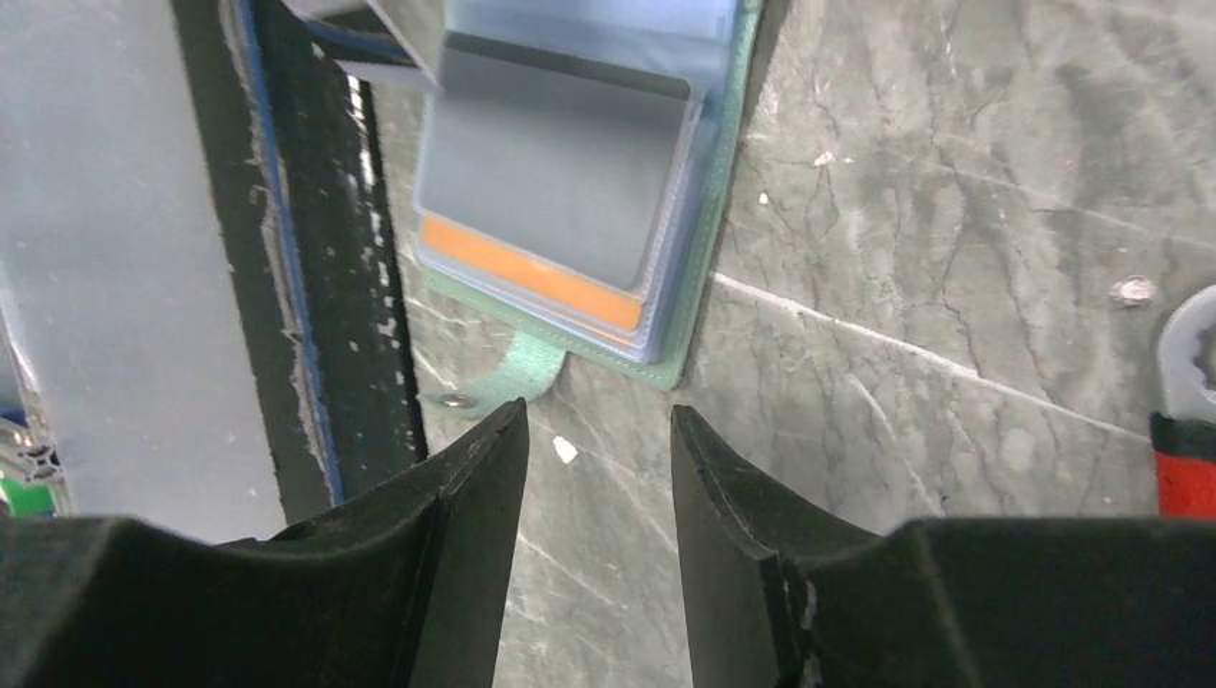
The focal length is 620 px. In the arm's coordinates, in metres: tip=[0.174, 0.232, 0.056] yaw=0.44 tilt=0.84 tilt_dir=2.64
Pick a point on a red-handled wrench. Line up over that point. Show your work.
Red-handled wrench: at (1183, 423)
Where the gripper would land: (676, 378)
Error right in the picture: about 0.111 m
Error up in the picture: about 0.011 m (measured parallel to the ground, though from here the point appears below the landing spot)
Picture right, in the arm's axes = (cos(yaw), sin(yaw)) = (cos(0.44), sin(0.44)) = (0.905, 0.426)
Picture up, in the arm's axes = (-sin(yaw), cos(yaw)) = (-0.426, 0.905)
Move = error right * picture right + error up * picture up = 0.111 * (0.905, 0.426) + 0.011 * (-0.426, 0.905) = (0.096, 0.057) m
Goal = tip + move = (0.174, 0.232) + (0.096, 0.057) = (0.270, 0.289) m
Length of the move = sqrt(0.096^2 + 0.057^2) = 0.112 m
Lined up to begin with (within 0.02 m)? 0.112 >= 0.02, so no
